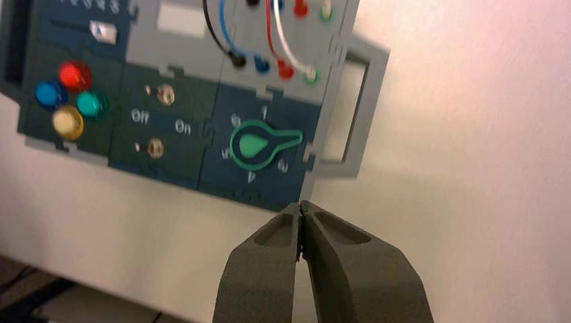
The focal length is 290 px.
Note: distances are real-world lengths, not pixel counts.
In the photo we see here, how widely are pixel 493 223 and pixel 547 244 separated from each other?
6.2 centimetres

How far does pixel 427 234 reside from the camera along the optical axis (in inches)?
13.39

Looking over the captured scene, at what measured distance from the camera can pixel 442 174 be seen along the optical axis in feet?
1.09

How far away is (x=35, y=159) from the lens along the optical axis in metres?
0.40

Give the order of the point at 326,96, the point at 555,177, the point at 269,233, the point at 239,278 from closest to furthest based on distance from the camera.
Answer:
the point at 239,278 → the point at 269,233 → the point at 326,96 → the point at 555,177

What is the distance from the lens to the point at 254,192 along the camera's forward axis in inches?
10.80

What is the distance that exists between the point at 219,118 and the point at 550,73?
0.36m

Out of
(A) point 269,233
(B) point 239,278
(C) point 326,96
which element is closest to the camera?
(B) point 239,278

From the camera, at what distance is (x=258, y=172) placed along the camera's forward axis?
0.27 meters

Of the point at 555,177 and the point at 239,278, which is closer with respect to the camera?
the point at 239,278

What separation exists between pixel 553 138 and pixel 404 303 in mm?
368

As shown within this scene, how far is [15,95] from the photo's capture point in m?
0.30

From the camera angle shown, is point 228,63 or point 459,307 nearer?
point 228,63

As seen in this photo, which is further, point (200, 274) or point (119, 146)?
point (200, 274)

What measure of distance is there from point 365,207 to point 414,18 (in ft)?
0.74

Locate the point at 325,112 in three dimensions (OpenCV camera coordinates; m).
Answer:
(0.038, -0.043, 0.260)

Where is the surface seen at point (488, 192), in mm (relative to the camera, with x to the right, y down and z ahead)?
(236, 37, 327)

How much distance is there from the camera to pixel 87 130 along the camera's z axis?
0.29m

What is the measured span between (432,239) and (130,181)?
1.288ft

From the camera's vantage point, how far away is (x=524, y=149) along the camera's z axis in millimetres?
319

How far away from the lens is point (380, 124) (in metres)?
0.34

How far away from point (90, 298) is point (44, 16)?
1.250 feet

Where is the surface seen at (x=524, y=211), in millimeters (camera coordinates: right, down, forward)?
(275, 59, 324)
